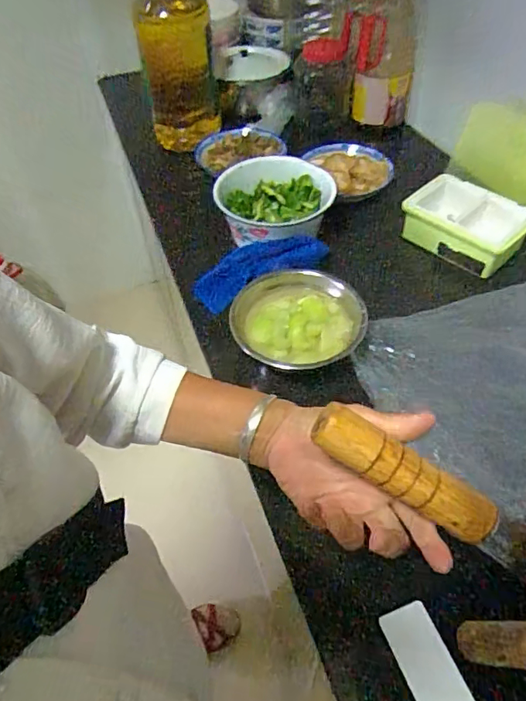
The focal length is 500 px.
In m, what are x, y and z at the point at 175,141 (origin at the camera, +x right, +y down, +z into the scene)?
(-0.191, -0.454, 1.041)

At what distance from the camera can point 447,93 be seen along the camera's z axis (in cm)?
101.1

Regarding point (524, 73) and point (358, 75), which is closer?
point (524, 73)

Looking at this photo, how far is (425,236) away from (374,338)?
23.2cm

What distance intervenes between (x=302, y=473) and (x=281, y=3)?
4.375ft

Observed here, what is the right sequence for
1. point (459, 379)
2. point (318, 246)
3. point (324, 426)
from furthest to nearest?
point (318, 246)
point (459, 379)
point (324, 426)

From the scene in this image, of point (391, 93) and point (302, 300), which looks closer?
point (302, 300)

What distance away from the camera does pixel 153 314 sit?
0.803 m

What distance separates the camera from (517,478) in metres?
0.545

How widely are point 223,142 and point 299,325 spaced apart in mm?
543

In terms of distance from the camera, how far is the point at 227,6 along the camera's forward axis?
118.8 cm

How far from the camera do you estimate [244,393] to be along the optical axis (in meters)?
0.420

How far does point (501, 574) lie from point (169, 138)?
970mm

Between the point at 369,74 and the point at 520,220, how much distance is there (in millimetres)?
477

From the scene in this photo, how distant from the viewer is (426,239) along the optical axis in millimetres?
789

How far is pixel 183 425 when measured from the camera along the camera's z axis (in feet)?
1.392

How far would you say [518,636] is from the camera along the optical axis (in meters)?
0.445

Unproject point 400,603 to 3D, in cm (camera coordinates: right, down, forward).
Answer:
(12.5, 22.9, 47.2)

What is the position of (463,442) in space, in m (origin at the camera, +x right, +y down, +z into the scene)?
(0.226, 0.103, 0.576)

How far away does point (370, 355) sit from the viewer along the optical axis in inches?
25.93

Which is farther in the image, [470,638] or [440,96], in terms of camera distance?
[440,96]

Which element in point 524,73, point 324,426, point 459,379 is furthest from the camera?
point 524,73

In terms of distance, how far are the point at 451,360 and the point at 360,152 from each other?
504 millimetres
